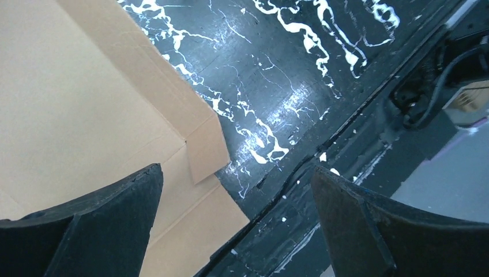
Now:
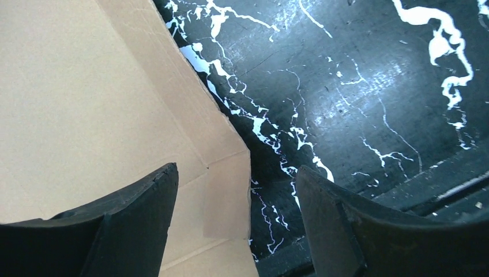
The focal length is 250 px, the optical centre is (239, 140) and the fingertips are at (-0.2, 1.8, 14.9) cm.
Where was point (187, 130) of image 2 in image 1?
[166, 115]
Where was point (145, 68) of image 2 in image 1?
[128, 74]
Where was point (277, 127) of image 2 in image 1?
[229, 103]
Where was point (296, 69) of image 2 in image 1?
[234, 64]
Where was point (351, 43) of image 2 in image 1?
[262, 45]
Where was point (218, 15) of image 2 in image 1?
[177, 35]
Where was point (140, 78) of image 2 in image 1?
[124, 82]
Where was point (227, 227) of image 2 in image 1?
[213, 167]
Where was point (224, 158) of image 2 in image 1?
[198, 127]
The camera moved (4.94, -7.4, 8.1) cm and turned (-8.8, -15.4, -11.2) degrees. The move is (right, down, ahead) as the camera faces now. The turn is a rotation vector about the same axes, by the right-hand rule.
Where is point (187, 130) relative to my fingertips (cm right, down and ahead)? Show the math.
In image 1: (166, 115)
Lens distortion: small
Corrected for the turn = (166, 115) rotated by (8.8, 15.4, 11.2) degrees = (244, 70)
Shift in y = 70 - 130 = -60 px
Pixels from centre = 70 - 140 = -70 px
Depth = (focal length * move down - pixels from centre * move ahead) / shift = (250 * (-7.4) - (-70) * 8.1) / (-60) = (-1850 - (-567)) / (-60) = -1283 / (-60) = 21.4 cm
Right of the camera = (x - centre x) * depth / focal length = (187 - 239) * 21.4 / 250 = -4.5 cm
Down from the camera = (y - centre y) * depth / focal length = (130 - 140) * 21.4 / 250 = -0.9 cm
From the fingertips = (right, down, depth) - fingertips = (-4.5, -0.9, 21.4) - (-0.2, 1.8, 14.9) = (-4.3, -2.7, 6.5) cm
Between the fingers? no
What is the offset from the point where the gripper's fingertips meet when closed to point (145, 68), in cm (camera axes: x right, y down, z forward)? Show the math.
In image 1: (128, 74)
Lens distortion: small
Corrected for the turn = (128, 74) rotated by (8.8, 15.4, 11.2) degrees = (215, 23)
Shift in x = 215 - 145 = 70 px
Pixels from centre = 215 - 239 = -24 px
Depth = (focal length * move right - pixels from centre * move ahead) / shift = (250 * 4.94 - (-24) * 8.1) / 70 = (1235 - (-194.4)) / 70 = 1429.4 / 70 = 20.4 cm
Right of the camera ~ -7.8 cm
Down from the camera ~ -6.0 cm
From the fingertips = (right, down, depth) - fingertips = (-7.8, -6.0, 20.4) - (-0.2, 1.8, 14.9) = (-7.6, -7.8, 5.5) cm
Between the fingers? no
